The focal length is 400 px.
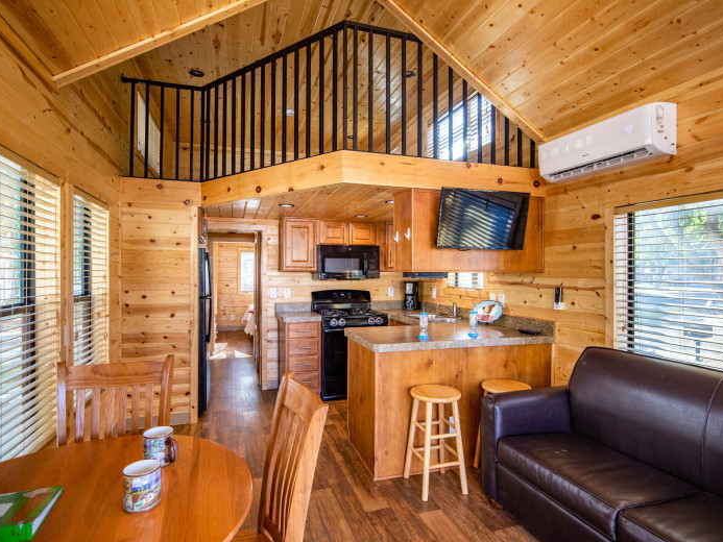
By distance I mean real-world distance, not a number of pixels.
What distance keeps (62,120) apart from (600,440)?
368 cm

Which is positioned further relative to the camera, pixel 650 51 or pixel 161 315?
pixel 161 315

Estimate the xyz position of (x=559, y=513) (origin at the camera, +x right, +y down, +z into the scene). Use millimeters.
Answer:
(972, 1191, 1954)

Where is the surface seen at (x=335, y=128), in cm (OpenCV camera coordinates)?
(-20, -106, 297)

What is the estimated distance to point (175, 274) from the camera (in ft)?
12.2

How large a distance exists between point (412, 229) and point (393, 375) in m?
1.13

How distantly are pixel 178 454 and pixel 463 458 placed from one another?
2038 millimetres

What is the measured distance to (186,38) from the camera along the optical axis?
11.0 feet

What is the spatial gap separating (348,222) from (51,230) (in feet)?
10.9

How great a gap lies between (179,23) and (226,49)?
1.34 meters

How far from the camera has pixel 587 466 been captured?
2001 mm

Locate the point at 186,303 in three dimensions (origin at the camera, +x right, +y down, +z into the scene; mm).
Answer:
(-1658, 311, 3757)

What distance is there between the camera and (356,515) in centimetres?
240

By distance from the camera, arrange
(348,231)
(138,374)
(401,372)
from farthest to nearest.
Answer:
(348,231) → (401,372) → (138,374)

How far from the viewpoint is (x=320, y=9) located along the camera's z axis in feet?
10.2

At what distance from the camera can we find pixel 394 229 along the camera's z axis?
3.40 meters

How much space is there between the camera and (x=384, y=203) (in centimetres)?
381

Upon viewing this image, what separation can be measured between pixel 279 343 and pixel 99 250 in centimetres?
242

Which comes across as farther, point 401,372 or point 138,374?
point 401,372

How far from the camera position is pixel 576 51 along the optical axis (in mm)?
2348

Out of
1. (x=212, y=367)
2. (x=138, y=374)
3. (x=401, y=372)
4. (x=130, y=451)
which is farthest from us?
(x=212, y=367)

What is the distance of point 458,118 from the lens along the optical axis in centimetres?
420

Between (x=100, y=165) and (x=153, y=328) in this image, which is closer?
(x=100, y=165)
